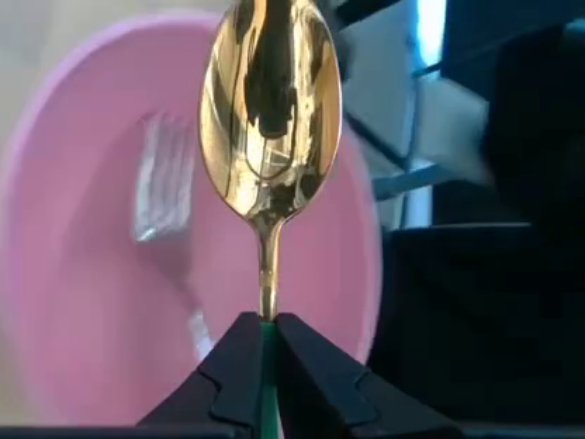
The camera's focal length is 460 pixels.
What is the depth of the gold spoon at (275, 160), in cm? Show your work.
Physical size ≈ 3.1 cm
Edges: (204, 160), (332, 160)
Apparent size = 332 − 204 = 128 px
Depth = focal length × physical size / apparent size = 460 × 3.1 / 128 = 11.1 cm
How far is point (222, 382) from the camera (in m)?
0.071
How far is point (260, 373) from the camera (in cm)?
7.6
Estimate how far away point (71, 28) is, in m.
0.187
